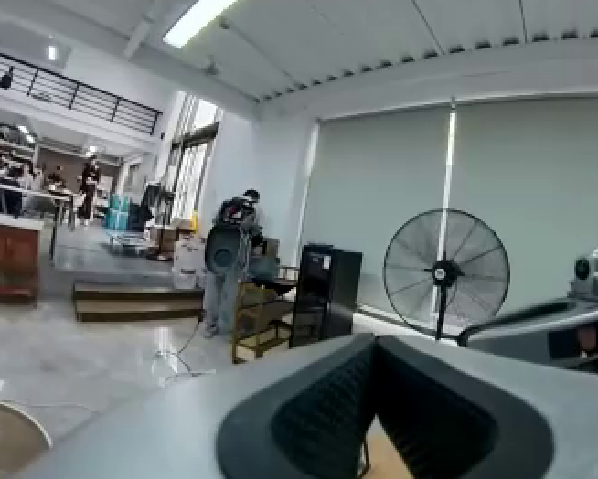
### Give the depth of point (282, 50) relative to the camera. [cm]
242.4 centimeters.

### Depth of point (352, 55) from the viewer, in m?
2.277 meters.

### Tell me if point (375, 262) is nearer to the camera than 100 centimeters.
No.

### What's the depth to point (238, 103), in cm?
368.4 centimeters.

